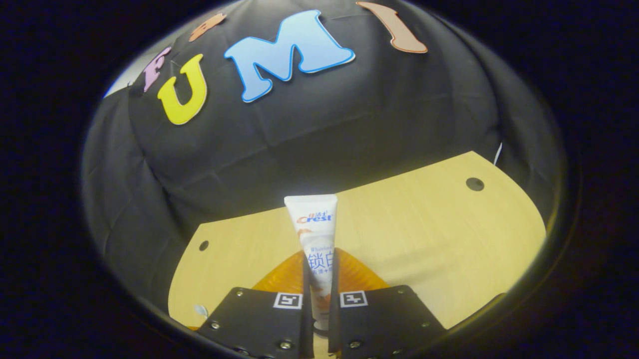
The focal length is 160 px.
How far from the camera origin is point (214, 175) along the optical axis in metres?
0.540

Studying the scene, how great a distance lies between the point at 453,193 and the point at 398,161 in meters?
0.222

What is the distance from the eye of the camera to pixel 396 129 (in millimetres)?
406

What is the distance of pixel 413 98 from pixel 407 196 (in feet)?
1.069

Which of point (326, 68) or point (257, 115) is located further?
point (257, 115)

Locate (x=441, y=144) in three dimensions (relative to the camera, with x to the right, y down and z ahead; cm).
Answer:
(41.3, -15.2, 41.5)

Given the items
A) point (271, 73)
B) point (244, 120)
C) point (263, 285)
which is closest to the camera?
point (263, 285)

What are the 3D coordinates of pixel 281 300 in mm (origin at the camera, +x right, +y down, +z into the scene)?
(-20, 70, 62)

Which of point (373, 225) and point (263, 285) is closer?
point (263, 285)

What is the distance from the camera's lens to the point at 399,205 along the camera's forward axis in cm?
31.0

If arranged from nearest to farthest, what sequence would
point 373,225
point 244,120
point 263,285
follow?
1. point 263,285
2. point 373,225
3. point 244,120

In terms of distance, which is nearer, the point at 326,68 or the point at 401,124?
the point at 326,68

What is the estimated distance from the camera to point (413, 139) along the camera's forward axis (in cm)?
41.6

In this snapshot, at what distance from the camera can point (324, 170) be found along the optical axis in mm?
490

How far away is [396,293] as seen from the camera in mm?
61

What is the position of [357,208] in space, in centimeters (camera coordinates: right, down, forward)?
(8.5, 6.3, 34.9)

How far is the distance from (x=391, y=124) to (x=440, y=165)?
0.644 feet

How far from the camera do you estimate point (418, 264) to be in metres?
0.183

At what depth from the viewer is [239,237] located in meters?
0.371

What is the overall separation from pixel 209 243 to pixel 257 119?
1.499 ft

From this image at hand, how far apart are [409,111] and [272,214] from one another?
1.702ft

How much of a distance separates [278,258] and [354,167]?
13.79 inches

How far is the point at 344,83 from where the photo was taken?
0.345 meters
